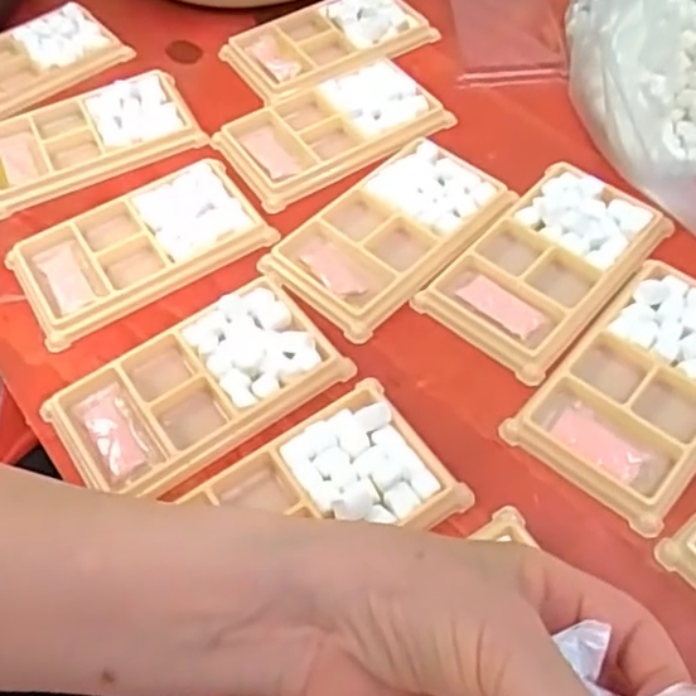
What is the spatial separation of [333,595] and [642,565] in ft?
0.56

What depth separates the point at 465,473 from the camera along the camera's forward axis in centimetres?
37.2

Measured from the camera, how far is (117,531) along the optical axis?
25.6cm

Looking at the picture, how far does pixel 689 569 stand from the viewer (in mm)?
335

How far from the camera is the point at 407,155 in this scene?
47.2 centimetres

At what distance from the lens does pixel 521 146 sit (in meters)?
0.49

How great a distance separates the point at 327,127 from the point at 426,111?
6.4cm

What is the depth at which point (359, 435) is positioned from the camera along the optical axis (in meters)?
0.37

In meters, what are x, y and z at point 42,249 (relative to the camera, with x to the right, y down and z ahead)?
(-0.173, -0.056, 0.444)

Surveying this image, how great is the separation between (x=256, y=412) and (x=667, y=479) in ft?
0.63

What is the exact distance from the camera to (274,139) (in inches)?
19.67

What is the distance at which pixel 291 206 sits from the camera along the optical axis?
0.47 meters

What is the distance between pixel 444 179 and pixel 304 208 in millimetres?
86

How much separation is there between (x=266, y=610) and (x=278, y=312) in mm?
194

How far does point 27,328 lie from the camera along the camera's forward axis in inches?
16.70

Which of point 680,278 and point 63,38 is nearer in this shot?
point 680,278

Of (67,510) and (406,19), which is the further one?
(406,19)

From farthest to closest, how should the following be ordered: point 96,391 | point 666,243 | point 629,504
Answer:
point 666,243, point 96,391, point 629,504

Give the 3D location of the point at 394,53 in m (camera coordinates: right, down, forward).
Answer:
(0.032, -0.205, 0.540)

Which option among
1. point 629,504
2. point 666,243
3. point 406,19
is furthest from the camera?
point 406,19

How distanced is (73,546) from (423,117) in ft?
1.13

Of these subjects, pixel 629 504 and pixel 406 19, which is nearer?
pixel 629 504

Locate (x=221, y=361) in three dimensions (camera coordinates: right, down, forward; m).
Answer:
(-0.064, 0.006, 0.395)
